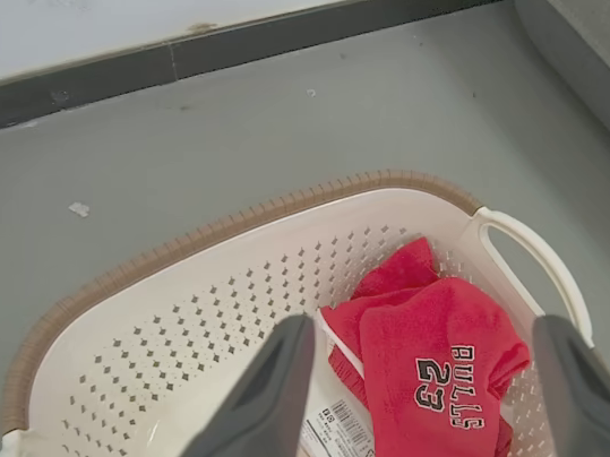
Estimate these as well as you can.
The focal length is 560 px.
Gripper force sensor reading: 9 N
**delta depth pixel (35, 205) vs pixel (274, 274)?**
Approx. 14 cm

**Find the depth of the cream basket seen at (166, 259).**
Approx. 32 cm

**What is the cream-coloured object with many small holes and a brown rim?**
It is a basket.

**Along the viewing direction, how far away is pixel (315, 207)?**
Approx. 35 cm

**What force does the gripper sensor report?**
9 N

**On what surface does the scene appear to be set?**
A grey floor

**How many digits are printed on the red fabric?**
There are two digits printed on the red fabric.

